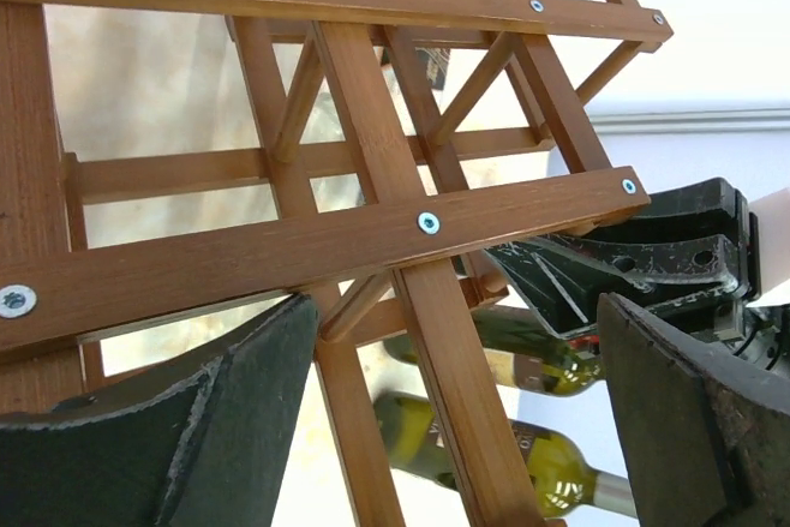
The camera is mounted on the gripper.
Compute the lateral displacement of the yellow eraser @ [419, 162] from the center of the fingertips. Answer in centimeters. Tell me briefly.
The camera can't see the yellow eraser from here.
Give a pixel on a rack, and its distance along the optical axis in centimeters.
[295, 245], 14.2 centimetres
